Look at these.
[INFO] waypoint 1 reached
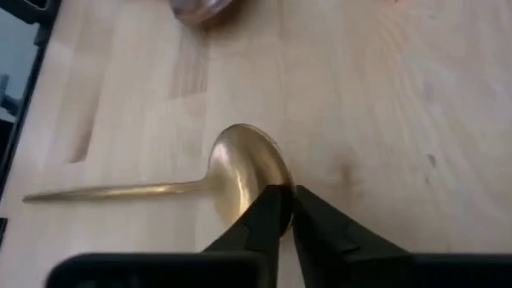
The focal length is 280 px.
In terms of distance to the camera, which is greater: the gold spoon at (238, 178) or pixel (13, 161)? pixel (13, 161)
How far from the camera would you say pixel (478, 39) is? approximately 10.8 cm
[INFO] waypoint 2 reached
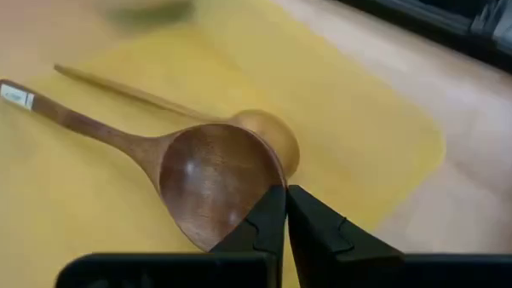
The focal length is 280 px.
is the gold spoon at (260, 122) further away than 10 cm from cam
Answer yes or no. yes
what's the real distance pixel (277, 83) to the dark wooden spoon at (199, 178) approximately 13.7 cm
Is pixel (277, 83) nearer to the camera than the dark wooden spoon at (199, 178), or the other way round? the dark wooden spoon at (199, 178)
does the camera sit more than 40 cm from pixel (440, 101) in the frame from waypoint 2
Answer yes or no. no
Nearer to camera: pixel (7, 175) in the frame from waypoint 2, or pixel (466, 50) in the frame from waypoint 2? pixel (7, 175) in the frame from waypoint 2
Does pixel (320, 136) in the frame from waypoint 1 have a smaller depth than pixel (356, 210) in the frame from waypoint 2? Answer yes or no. yes
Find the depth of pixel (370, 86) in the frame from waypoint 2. approximately 24.0 cm
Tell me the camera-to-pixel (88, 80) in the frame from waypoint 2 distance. approximately 22.6 cm
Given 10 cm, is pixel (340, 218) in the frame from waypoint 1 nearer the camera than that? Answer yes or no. yes
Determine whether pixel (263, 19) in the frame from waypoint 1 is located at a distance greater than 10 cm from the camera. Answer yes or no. yes
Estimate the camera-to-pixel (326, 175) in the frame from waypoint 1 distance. approximately 11.6 cm
